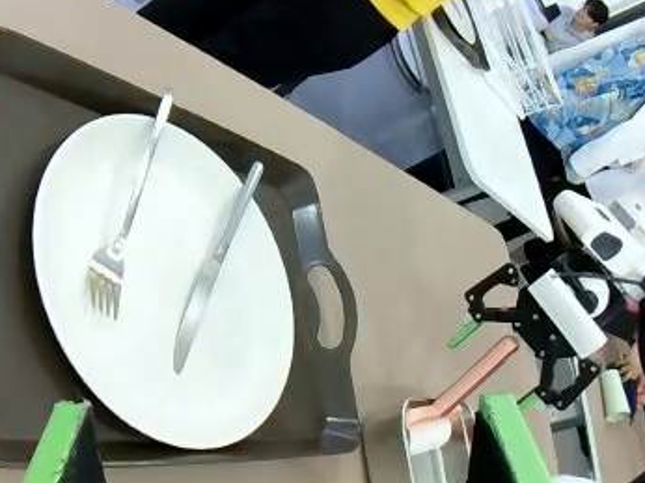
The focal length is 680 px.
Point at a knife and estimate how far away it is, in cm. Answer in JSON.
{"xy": [205, 278], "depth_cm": 52.4}
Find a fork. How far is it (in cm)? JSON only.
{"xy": [105, 269], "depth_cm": 45.1}
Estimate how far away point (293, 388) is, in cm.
58.1
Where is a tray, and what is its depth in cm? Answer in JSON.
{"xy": [27, 96], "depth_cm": 45.7}
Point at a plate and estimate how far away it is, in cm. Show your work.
Location: (209, 405)
Edge pixels: (84, 126), (241, 439)
Apparent span = sqrt((241 - 84)^2 + (439 - 126)^2) = 350 px
Real span ≈ 25.3 cm
Distance = focal length * real span / apparent span = 680 * 25.3 / 350 = 49.2 cm
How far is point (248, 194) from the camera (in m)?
0.582
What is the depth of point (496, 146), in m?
1.566
